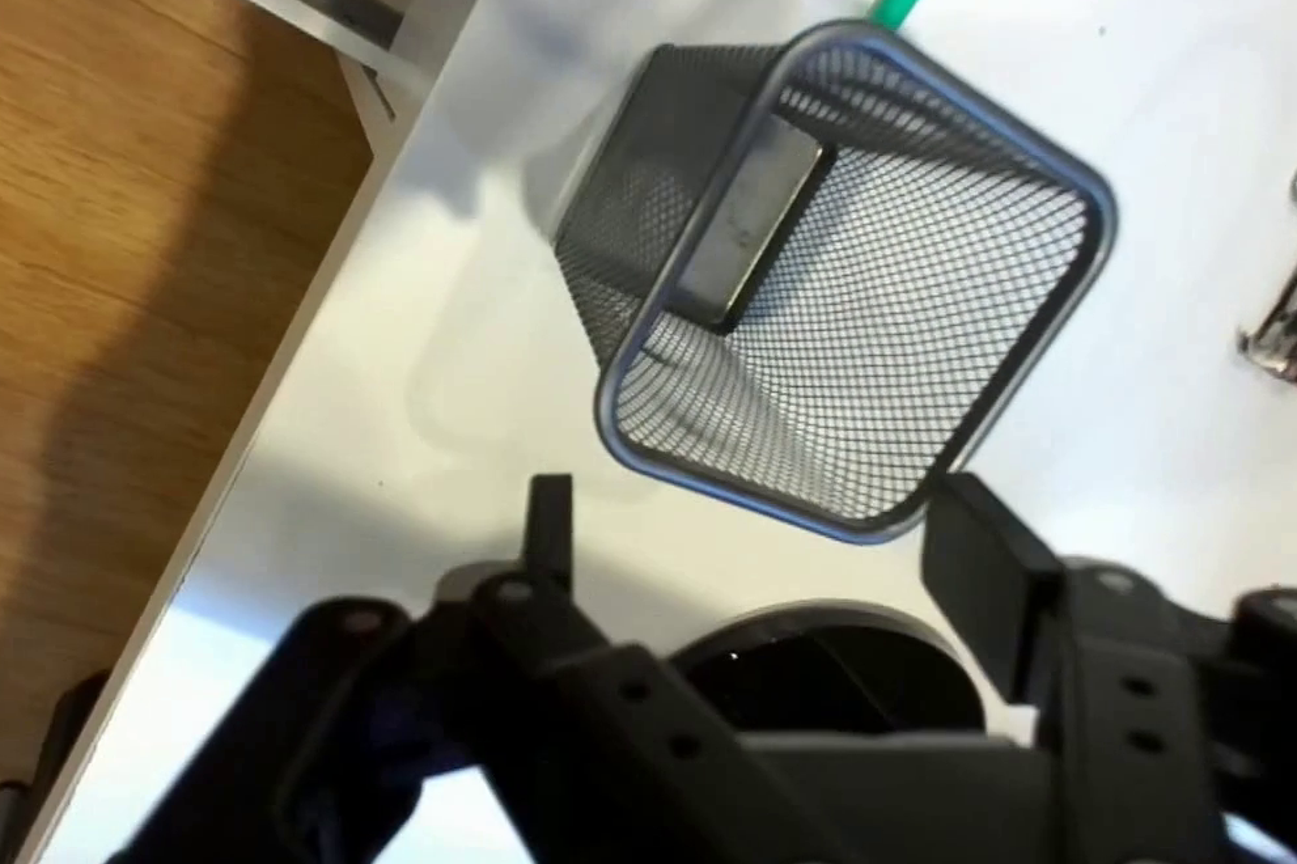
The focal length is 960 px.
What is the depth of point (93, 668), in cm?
119.1
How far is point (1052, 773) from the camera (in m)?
0.090
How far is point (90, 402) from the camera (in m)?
1.032
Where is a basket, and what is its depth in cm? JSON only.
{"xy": [834, 236], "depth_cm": 30.0}
